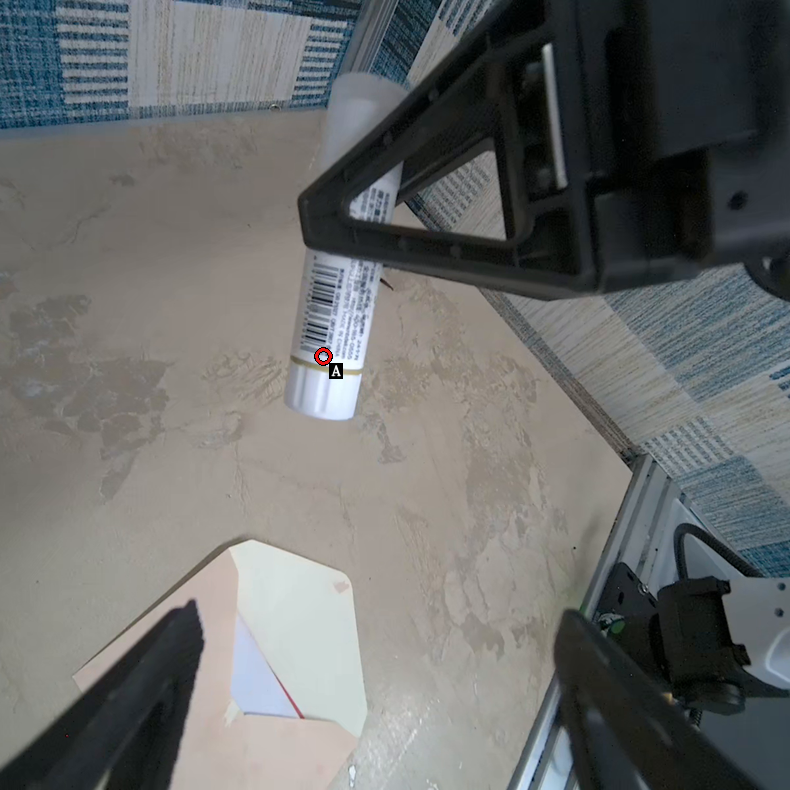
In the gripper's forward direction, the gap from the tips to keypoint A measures 6.9 centimetres.
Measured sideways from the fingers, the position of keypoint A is 1.5 centimetres to the left.
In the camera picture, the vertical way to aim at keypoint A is up.
